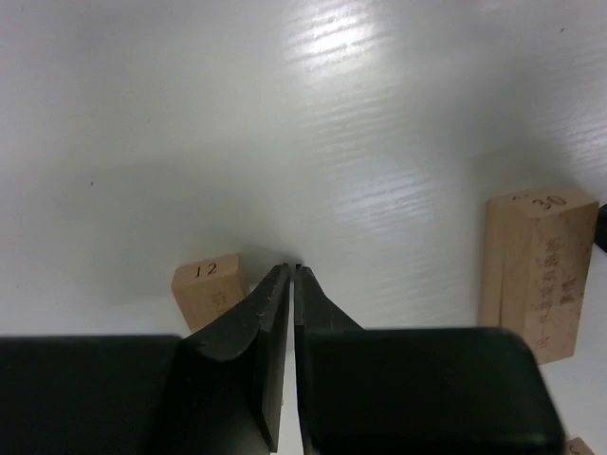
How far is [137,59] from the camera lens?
0.361ft

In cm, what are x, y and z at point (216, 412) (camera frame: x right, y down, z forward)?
(-1.3, 2.7, 5.4)

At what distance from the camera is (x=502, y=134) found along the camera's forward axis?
13.7 cm

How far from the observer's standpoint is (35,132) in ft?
0.377

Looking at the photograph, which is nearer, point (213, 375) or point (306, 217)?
point (213, 375)

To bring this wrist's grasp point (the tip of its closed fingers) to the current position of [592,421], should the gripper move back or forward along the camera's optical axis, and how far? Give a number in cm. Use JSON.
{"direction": "forward", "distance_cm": 8.1}

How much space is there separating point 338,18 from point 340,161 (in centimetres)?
4.5

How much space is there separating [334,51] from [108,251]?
0.347 ft

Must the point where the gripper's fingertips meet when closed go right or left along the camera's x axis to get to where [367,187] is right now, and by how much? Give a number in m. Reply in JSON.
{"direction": "right", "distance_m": 0.029}

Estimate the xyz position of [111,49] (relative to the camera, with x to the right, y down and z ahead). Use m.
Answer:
(-0.058, -0.052, 0.108)

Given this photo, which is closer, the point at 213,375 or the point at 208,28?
the point at 213,375

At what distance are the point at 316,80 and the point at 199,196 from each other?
5.6cm

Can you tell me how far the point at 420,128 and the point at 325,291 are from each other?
0.075 m

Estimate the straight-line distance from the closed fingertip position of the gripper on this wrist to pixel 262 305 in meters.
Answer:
0.050

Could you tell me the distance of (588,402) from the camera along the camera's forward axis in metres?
0.221

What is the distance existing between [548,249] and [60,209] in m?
0.172

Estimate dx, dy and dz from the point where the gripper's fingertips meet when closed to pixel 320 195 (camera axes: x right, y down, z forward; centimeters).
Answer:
(1.2, -3.0, -1.1)

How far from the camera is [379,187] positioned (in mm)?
140

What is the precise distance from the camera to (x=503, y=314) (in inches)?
6.26

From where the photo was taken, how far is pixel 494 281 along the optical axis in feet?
0.519

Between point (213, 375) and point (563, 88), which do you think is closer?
point (213, 375)

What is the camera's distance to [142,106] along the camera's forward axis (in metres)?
0.116

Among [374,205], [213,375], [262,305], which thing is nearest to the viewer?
[213,375]

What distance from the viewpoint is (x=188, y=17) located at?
0.352 ft

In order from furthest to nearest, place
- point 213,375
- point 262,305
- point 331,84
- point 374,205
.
point 374,205 → point 331,84 → point 262,305 → point 213,375

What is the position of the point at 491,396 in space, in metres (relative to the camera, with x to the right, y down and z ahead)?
(0.015, 0.014, 0.031)

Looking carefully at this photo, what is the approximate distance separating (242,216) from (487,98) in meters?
0.098
